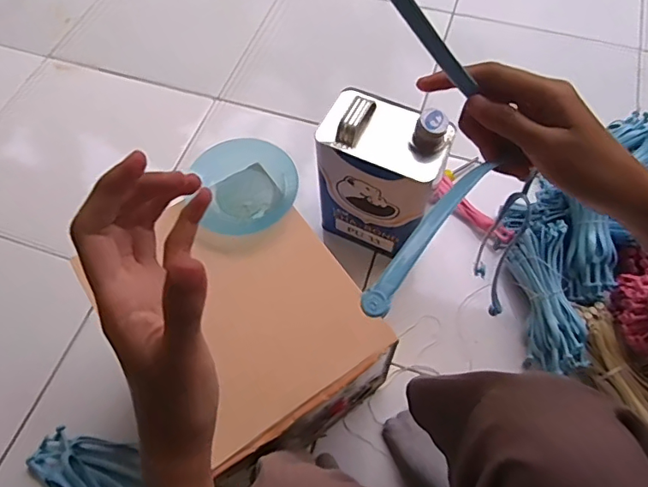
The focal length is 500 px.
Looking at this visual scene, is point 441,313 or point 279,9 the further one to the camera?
point 279,9

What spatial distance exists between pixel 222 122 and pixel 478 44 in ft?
1.897

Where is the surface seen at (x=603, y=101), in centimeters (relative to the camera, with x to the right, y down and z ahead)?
(58.9, -30.0, 103.5)

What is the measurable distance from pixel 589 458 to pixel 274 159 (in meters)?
0.430

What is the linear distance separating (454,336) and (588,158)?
0.495 meters

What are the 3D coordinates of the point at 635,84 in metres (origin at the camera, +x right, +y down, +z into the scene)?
(0.620, -0.317, 0.974)

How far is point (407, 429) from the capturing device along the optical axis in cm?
66.9

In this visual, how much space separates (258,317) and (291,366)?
62mm

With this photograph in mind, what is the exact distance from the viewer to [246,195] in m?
0.591

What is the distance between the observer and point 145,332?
0.220 metres

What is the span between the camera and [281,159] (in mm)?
592

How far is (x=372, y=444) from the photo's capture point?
0.690 m

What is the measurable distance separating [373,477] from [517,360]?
10.41 inches

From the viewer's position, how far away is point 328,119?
2.132 feet

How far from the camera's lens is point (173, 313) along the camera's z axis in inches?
8.00

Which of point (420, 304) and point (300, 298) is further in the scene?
point (420, 304)

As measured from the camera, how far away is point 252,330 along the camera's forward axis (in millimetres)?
531

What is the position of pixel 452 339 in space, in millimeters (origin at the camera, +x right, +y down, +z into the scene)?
(186, 138, 729)

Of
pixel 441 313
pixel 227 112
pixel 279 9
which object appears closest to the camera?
pixel 441 313

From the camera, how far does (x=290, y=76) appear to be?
5.907 feet

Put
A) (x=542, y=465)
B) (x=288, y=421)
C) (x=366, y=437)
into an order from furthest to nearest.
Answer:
(x=366, y=437), (x=288, y=421), (x=542, y=465)

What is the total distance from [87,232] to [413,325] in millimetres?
626

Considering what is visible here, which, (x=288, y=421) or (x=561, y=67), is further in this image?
(x=561, y=67)
